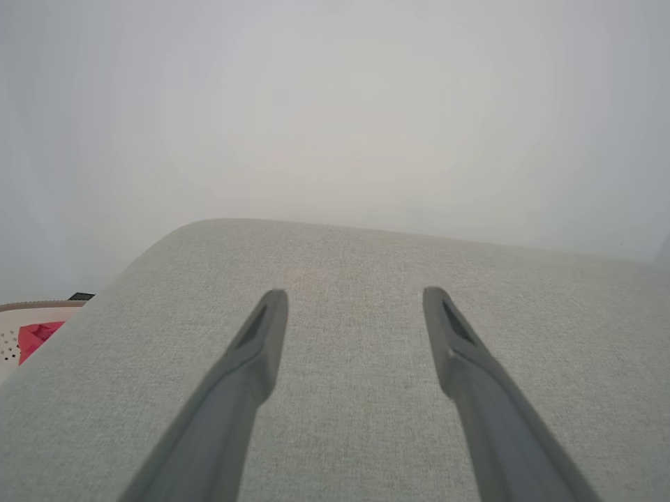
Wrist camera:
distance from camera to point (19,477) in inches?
8

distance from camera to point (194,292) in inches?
15

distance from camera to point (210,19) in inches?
23

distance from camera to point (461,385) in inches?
3

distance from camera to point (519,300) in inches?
14

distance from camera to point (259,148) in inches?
27

